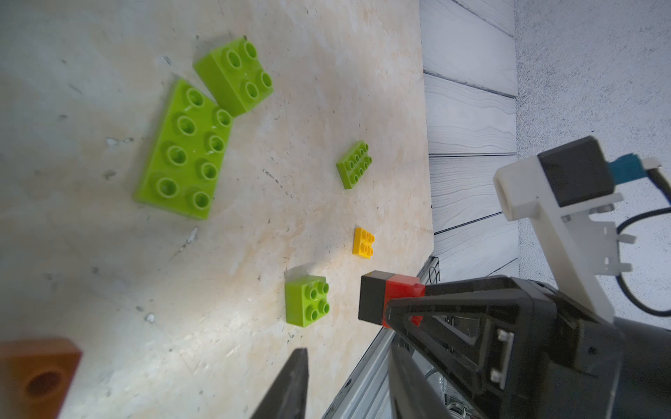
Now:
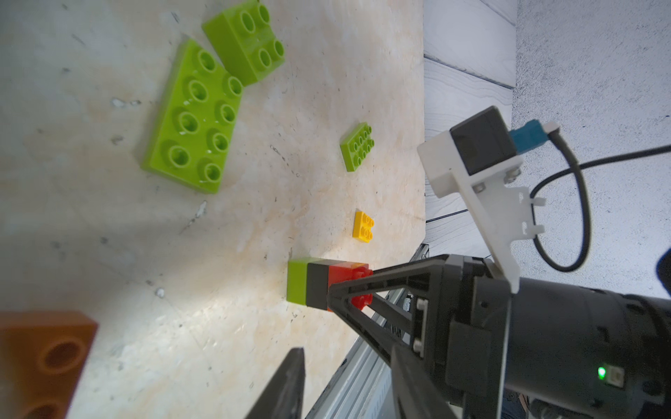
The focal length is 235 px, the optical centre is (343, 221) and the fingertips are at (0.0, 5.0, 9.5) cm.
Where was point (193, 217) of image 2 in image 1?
[184, 242]
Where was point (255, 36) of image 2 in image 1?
[242, 71]
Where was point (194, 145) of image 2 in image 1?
[182, 175]
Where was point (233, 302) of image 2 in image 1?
[225, 324]
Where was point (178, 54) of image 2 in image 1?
[169, 93]
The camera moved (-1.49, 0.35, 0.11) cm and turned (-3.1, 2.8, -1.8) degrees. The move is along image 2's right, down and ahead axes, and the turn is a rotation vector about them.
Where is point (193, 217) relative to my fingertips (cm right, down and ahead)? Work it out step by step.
In image 1: (184, 242)
Lens distortion: small
Without the rotation = (184, 242) rotated by (3.1, -2.8, 1.8) degrees = (167, 224)
Parallax in x = 167 - 193 = -26 px
Pixels from centre = 167 - 343 = -176 px
Depth = (focal length * move right - pixels from centre * move ahead) / parallax = (235 * (-1.49) - (-176) * 0.11) / (-26) = (-350.15 - (-19.36)) / (-26) = -330.79 / (-26) = 12.7 cm
Right of the camera = (x - centre x) * depth / focal length = (193 - 343) * 12.7 / 235 = -8.1 cm
Down from the camera = (y - centre y) * depth / focal length = (217 - 221) * 12.7 / 235 = -0.2 cm
Offset = (right, down, depth) - fingertips = (-8.1, -0.2, 12.7) - (0.0, 5.0, 9.5) = (-8.1, -5.2, 3.2) cm
Between the fingers? no
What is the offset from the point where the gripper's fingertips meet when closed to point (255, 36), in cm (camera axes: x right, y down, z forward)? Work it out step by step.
In image 1: (242, 71)
Lens distortion: small
Without the rotation = (242, 71) rotated by (3.1, -2.8, 1.8) degrees = (229, 45)
Parallax in x = 229 - 255 = -26 px
Pixels from centre = 229 - 343 = -114 px
Depth = (focal length * move right - pixels from centre * move ahead) / parallax = (235 * (-1.49) - (-114) * 0.11) / (-26) = (-350.15 - (-12.54)) / (-26) = -337.61 / (-26) = 13.0 cm
Right of the camera: about -4.9 cm
Down from the camera: about -9.6 cm
Offset = (right, down, depth) - fingertips = (-4.9, -9.6, 13.0) - (0.0, 5.0, 9.5) = (-4.9, -14.6, 3.5) cm
Between the fingers? no
